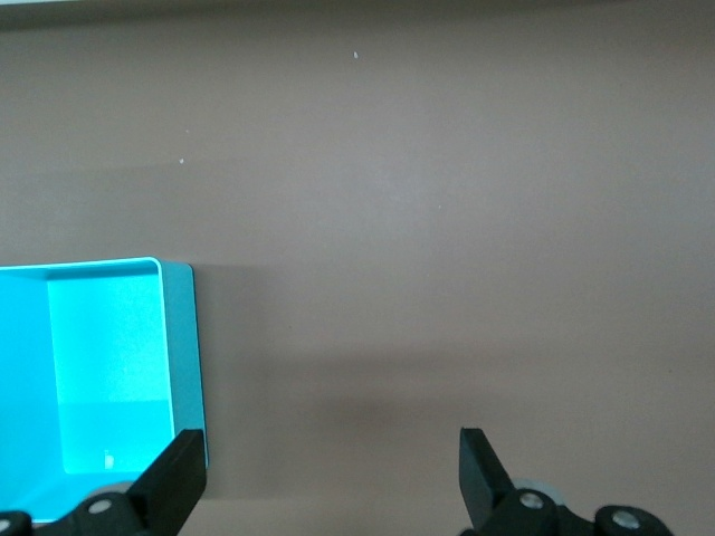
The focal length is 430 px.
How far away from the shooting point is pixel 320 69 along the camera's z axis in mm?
585

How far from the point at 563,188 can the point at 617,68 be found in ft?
0.549

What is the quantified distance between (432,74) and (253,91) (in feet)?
0.805

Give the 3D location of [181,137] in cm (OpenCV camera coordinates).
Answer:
(-25.1, -18.9, 60.3)

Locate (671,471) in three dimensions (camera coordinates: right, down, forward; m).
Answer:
(0.421, 0.269, 0.581)

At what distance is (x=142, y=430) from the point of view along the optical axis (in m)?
0.624

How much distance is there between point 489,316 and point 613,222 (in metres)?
0.204

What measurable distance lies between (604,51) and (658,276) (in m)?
0.303

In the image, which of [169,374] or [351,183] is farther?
[351,183]

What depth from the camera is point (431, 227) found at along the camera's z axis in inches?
23.06

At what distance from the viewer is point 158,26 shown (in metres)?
0.597

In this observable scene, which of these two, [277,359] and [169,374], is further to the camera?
[277,359]

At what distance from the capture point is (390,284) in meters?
0.593

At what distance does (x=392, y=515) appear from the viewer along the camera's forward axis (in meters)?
0.610

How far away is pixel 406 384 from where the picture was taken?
1.965 ft

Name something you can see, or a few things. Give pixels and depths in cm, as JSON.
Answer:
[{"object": "bin", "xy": [184, 335], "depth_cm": 56.7}]

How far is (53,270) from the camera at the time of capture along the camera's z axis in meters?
0.587

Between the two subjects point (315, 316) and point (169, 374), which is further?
point (315, 316)
